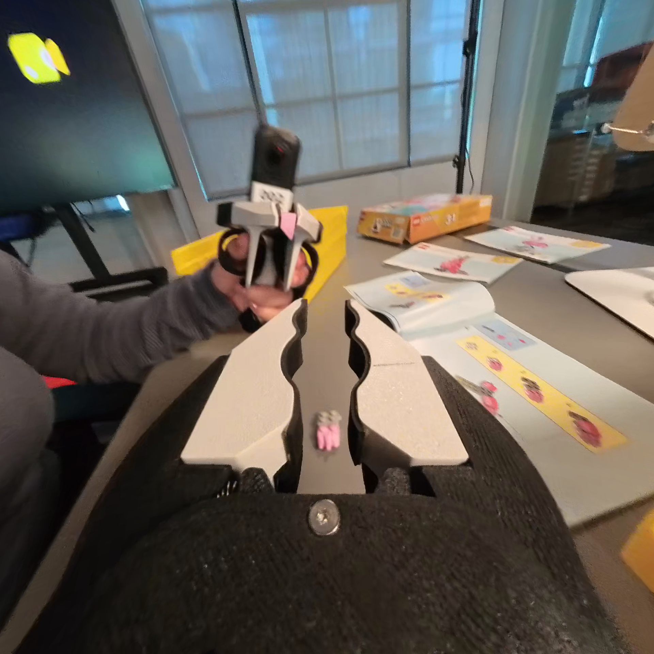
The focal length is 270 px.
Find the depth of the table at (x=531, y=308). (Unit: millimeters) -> Somewhere near 330 millimeters.
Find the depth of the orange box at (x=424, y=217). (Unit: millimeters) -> Somewhere near 604 millimeters.
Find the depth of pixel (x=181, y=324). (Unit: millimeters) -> Somewhere near 325 millimeters.
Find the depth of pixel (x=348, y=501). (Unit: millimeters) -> Somewhere near 52 millimeters.
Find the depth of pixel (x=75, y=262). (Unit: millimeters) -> Somewhere near 2513 millimeters.
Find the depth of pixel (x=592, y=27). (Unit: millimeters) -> Somewhere near 2839 millimeters.
